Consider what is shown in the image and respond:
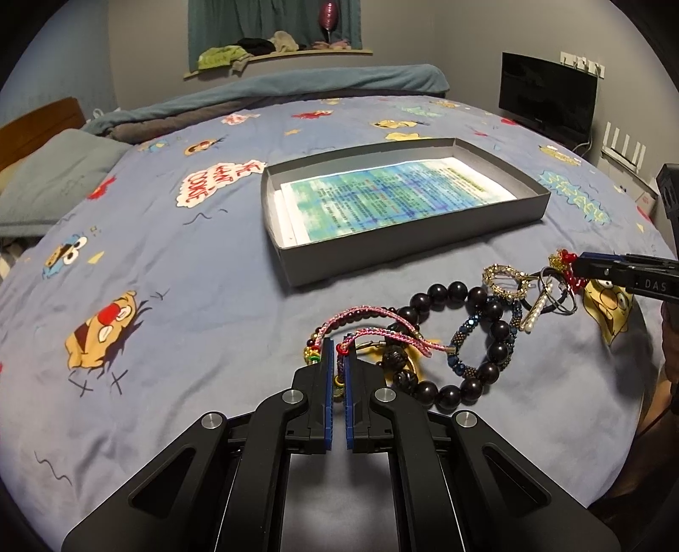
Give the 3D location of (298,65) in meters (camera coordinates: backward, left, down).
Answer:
(-1.617, 0.344, -1.795)

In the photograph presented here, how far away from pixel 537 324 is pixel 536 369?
3.5 cm

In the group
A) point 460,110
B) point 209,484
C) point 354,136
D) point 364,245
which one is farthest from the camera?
point 460,110

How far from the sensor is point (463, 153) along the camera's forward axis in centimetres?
33.3

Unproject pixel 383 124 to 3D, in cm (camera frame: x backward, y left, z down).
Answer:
(-54.6, -10.6, -37.6)

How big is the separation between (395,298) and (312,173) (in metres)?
0.221

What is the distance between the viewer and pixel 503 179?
0.906 feet

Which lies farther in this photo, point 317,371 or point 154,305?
point 154,305

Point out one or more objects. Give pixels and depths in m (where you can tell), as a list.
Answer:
- pink braided cord bracelet (382, 327)
- gold ring brooch (507, 280)
- black bead bracelet (480, 336)
- bedspread (178, 263): 0.225 m
- grey shallow box (408, 232): 0.184 m
- grey pillow (50, 187)

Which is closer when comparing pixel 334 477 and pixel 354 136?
pixel 334 477

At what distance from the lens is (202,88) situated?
58.29 inches

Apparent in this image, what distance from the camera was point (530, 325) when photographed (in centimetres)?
14.6

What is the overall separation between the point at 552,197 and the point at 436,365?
1.121 ft

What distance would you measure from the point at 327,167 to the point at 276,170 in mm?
67

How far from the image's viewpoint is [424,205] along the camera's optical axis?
0.260 metres

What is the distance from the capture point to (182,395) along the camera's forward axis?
0.124 metres

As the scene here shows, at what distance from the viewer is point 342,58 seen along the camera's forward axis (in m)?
1.656

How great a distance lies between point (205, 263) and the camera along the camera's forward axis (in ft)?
0.728
